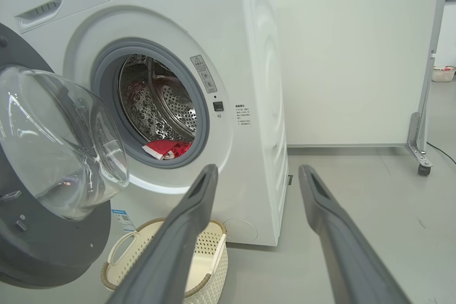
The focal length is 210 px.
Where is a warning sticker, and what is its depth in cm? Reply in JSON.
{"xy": [198, 62], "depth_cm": 38.7}
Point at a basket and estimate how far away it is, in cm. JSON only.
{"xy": [208, 245], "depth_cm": 58.1}
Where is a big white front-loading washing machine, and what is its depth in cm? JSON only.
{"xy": [200, 43], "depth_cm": 36.2}
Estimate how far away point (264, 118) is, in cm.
43.5
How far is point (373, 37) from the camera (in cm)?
74.5
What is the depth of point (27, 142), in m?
0.24
